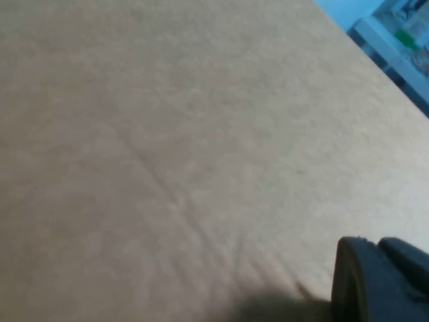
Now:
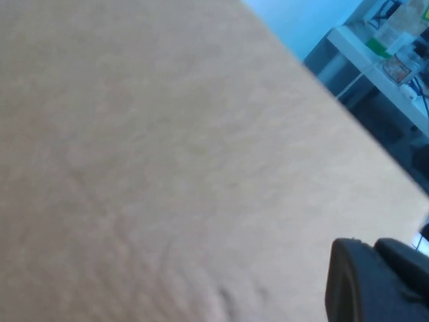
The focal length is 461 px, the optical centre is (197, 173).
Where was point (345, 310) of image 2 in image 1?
on the gripper
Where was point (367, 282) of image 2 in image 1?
on the gripper
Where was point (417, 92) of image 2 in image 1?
out of view
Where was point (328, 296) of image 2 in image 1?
on the gripper
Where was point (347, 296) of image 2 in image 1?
on the gripper
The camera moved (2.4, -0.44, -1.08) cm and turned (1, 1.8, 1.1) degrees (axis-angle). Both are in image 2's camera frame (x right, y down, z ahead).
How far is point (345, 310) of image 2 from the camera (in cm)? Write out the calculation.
Match in image 1: it moves with the camera, so can't triangulate
Estimated depth ≈ 10.2 cm
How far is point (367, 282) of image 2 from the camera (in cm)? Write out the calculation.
Match in image 1: it moves with the camera, so can't triangulate
Estimated depth ≈ 9.3 cm
